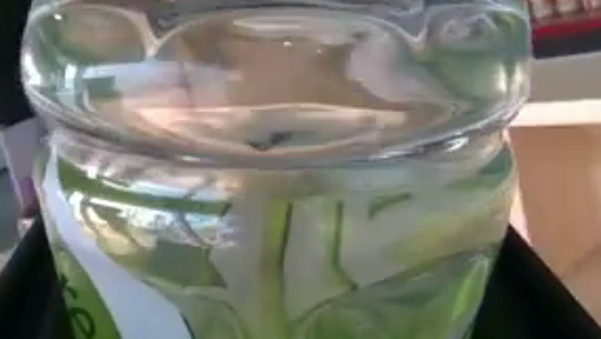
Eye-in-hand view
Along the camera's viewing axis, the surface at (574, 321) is 96 mm out.
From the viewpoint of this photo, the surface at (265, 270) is 78 mm away.
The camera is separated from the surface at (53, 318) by 88 mm.
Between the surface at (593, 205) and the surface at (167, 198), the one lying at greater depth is the surface at (593, 205).
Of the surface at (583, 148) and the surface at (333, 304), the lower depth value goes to the surface at (333, 304).
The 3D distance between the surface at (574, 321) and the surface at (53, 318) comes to 70 mm.
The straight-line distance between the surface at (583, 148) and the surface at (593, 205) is 55 mm.
